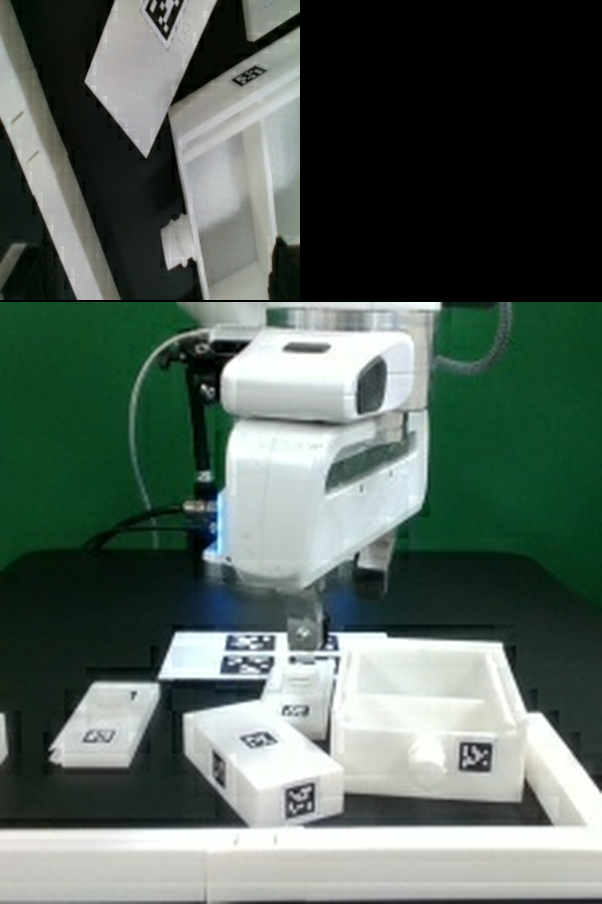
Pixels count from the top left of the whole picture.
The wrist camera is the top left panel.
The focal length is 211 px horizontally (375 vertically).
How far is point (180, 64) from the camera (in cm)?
16.1
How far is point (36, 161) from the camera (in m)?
0.168
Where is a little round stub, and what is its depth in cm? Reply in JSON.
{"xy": [178, 245], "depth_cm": 17.8}
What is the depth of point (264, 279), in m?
0.213
